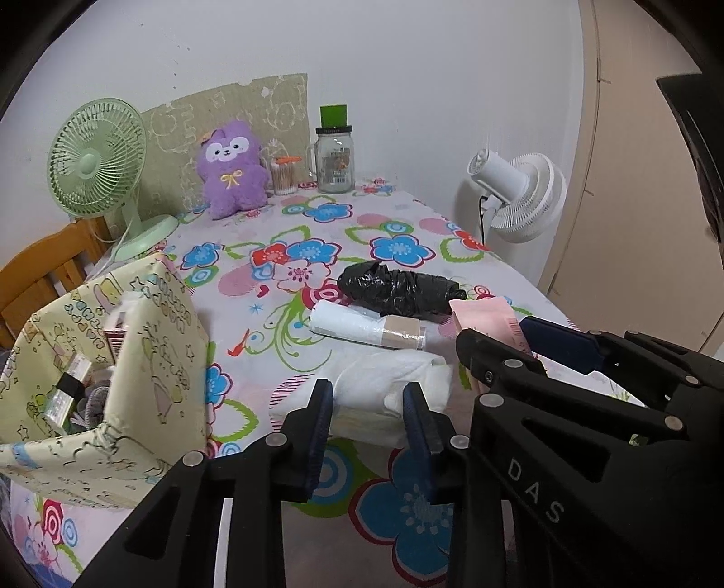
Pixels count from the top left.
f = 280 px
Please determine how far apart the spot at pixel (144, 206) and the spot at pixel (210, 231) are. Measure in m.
0.29 m
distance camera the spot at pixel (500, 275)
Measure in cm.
30 cm
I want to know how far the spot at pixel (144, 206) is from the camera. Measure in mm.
480 mm
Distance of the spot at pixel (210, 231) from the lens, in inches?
17 in
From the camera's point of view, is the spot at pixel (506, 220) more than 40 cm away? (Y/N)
Y
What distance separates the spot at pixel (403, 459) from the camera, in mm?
156 mm
